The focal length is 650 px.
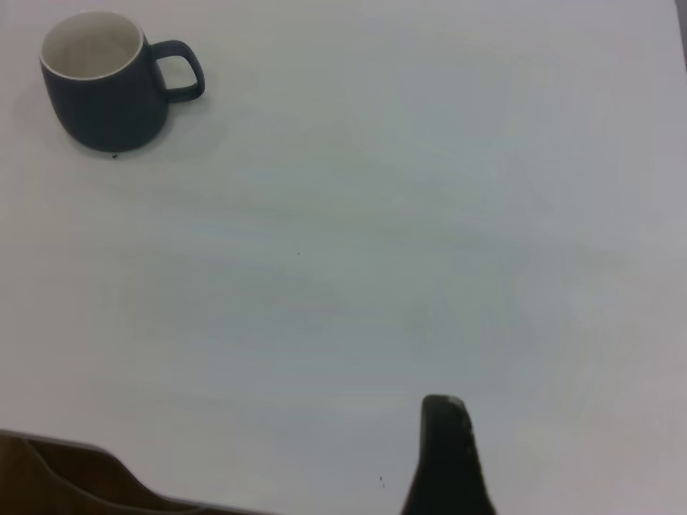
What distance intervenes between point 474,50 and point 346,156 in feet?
0.599

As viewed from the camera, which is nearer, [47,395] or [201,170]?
[47,395]

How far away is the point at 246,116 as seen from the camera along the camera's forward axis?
1.979 ft

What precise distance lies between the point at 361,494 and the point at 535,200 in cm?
28.8

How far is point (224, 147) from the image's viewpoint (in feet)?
1.924

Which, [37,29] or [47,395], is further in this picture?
[37,29]

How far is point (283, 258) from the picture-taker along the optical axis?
0.536 m

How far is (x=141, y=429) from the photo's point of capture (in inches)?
18.45

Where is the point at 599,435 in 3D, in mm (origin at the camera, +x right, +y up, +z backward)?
(188, -124, -474)

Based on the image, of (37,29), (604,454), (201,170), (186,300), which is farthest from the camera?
(37,29)

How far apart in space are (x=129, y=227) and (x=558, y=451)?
1.235 ft

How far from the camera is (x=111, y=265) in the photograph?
52.9 cm

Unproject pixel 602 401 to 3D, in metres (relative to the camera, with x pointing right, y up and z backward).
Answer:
(0.195, -0.103, -0.486)

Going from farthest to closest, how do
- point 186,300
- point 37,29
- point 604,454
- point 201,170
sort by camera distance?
1. point 37,29
2. point 201,170
3. point 186,300
4. point 604,454

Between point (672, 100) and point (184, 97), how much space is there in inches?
17.98

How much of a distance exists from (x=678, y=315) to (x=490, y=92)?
0.260m

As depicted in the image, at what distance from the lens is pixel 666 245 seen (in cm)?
55.0

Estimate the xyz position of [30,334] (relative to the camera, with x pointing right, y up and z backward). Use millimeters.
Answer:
(-233, -54, -500)

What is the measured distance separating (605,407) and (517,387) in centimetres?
6.4

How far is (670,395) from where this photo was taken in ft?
1.605

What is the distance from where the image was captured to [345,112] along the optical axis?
609 mm

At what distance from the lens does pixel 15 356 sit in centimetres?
49.2

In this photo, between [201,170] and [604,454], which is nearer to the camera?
[604,454]
